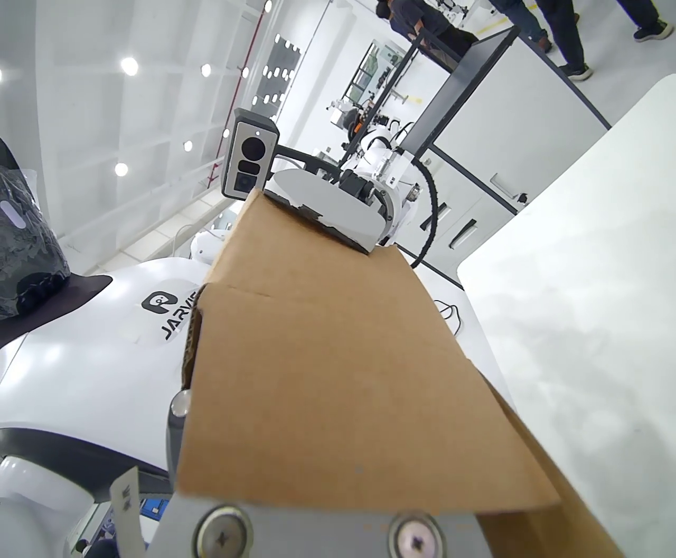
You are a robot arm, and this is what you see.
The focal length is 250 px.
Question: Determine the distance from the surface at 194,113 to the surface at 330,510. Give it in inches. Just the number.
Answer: 256.4

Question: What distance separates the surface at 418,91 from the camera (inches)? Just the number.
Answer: 162.3

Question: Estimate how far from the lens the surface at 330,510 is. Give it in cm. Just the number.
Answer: 4.5

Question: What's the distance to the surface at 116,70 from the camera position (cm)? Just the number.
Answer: 325.2

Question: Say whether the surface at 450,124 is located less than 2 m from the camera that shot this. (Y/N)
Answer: Y

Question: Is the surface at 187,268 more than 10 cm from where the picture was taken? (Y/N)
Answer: Y

